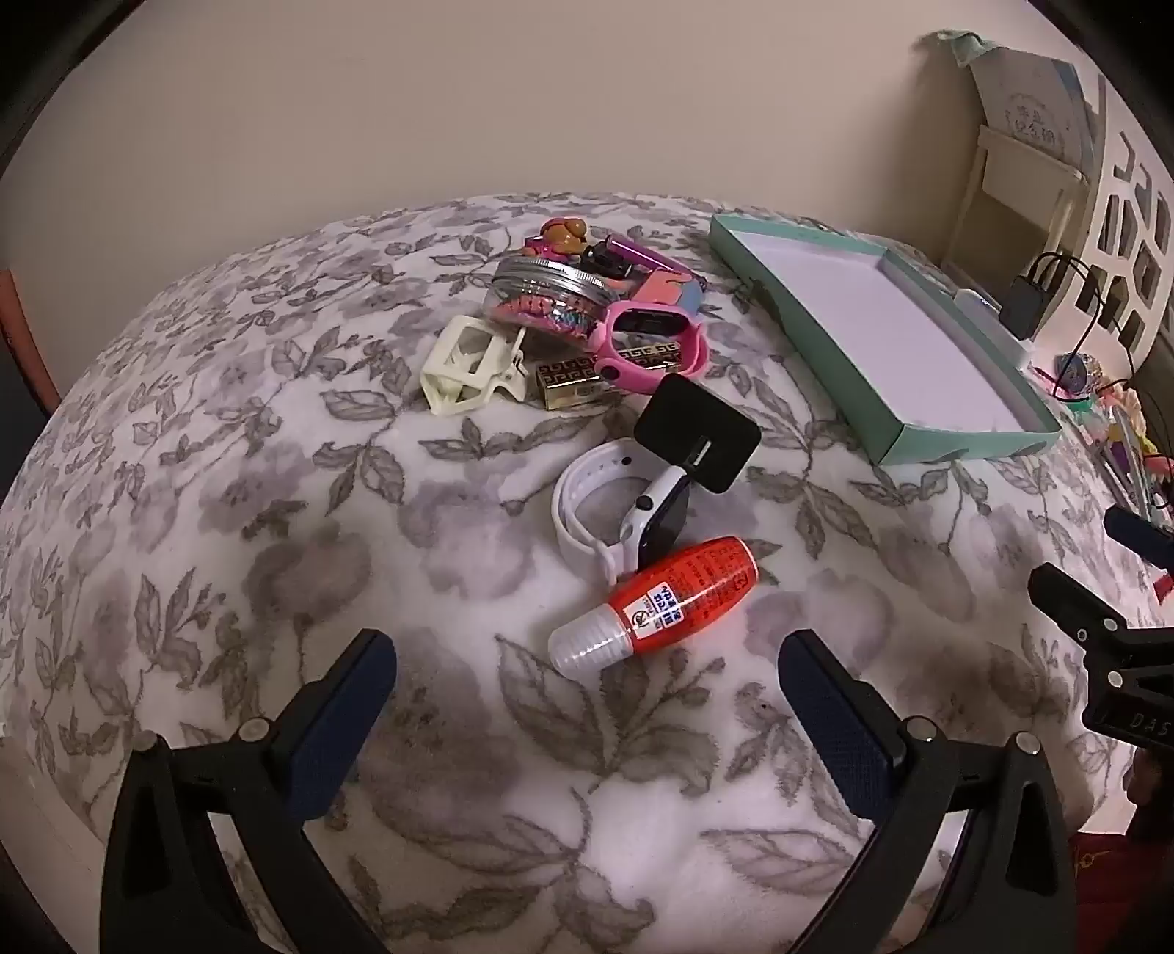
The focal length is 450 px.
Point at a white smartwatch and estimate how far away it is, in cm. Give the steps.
Position in the image: (650, 528)
Edge pixels: (558, 542), (684, 471)
Size in pixels = sqrt((684 - 558)^2 + (542 - 471)^2) = 145 px
Real size: about 5.1 cm
Depth = focal length * real size / size in pixels = 450 * 5.1 / 145 = 15.8 cm
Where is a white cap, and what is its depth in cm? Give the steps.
Position in the image: (593, 641)
Edge pixels: (551, 662), (624, 626)
Size in pixels = sqrt((624 - 551)^2 + (662 - 626)^2) = 81 px
Real size: about 2.5 cm
Depth = focal length * real size / size in pixels = 450 * 2.5 / 81 = 13.9 cm
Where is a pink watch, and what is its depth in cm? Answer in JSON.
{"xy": [674, 323], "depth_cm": 21.8}
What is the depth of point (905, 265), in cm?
34.6
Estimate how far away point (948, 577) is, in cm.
16.4
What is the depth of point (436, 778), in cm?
12.0
